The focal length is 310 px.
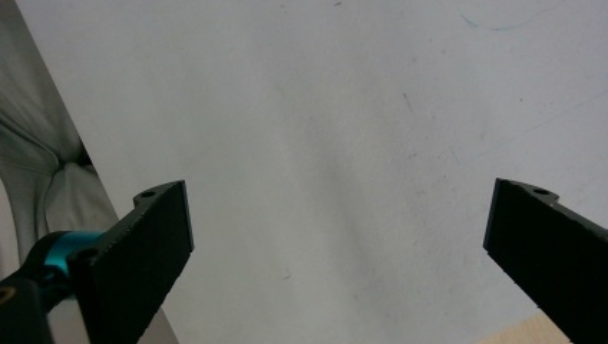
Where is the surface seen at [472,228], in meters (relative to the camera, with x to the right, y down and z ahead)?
(0.123, 0.042, 0.226)

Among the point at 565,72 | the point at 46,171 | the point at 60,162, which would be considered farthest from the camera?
the point at 60,162

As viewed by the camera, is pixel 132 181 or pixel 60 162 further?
pixel 60 162

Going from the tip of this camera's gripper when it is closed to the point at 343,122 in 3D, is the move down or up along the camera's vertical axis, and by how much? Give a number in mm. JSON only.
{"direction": "up", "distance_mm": 43}

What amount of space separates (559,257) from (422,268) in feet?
0.545

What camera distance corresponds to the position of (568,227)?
7.0 centimetres

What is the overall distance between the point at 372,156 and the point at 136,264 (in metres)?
0.185

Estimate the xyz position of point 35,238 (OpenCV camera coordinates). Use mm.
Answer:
(-304, 76, 351)

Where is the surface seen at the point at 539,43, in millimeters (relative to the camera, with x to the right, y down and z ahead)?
(171, -93, 224)

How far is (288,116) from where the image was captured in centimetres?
23.3

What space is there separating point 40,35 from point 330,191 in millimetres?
260

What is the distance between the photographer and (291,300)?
233 mm

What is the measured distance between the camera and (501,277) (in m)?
0.225

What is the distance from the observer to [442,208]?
8.95 inches

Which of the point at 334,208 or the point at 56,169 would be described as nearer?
the point at 334,208

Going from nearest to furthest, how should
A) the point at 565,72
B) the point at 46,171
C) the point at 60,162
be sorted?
1. the point at 565,72
2. the point at 46,171
3. the point at 60,162

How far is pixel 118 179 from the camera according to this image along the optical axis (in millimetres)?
241

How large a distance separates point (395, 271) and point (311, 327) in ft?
0.245

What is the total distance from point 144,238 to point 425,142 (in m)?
0.203

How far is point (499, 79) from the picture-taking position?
0.740ft

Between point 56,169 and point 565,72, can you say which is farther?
point 56,169

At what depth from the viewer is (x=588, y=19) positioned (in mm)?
222

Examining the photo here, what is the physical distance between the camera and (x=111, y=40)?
24.2 centimetres

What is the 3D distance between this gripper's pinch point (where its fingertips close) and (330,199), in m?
0.121

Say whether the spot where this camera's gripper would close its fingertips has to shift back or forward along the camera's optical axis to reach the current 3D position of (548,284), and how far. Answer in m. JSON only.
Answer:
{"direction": "back", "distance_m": 0.037}

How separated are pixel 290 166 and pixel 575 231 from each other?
180 millimetres

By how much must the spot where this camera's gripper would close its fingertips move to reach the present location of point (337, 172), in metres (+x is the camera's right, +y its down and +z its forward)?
(0.016, -0.006, 0.119)
